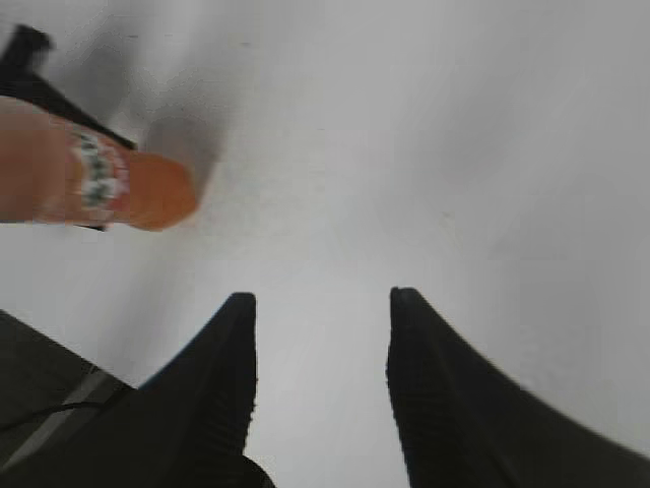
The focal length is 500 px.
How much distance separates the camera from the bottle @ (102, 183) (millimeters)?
Somewhere near 291mm.
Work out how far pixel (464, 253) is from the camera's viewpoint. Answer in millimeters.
388mm, roughly.
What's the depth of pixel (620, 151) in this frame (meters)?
Looks like 0.376m.
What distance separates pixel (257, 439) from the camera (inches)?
Estimated at 15.9in.
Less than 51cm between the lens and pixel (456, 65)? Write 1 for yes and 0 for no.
1
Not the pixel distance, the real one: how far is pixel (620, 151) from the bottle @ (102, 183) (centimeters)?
Roughly 36.1cm in a straight line.
